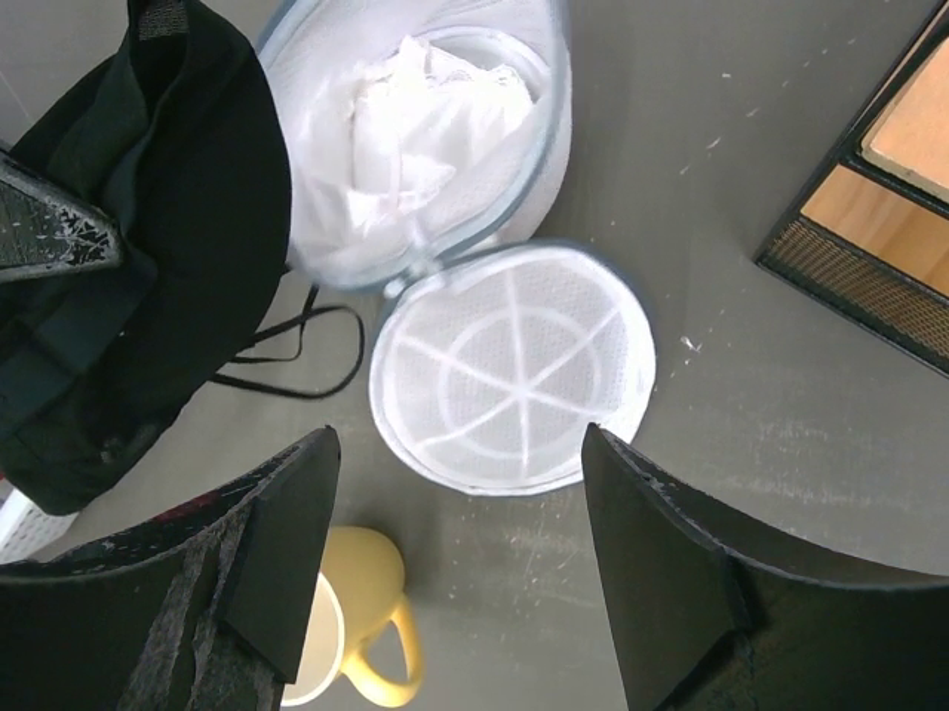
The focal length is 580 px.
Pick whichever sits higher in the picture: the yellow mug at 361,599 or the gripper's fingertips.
The gripper's fingertips.
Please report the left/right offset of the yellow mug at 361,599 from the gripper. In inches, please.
2.3 in left.
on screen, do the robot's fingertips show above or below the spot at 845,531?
Above.
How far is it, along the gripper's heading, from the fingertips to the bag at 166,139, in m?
Approx. 0.080 m.
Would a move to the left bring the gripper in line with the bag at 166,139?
Yes.
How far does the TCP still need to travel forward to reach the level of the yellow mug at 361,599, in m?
Approx. 0.023 m.
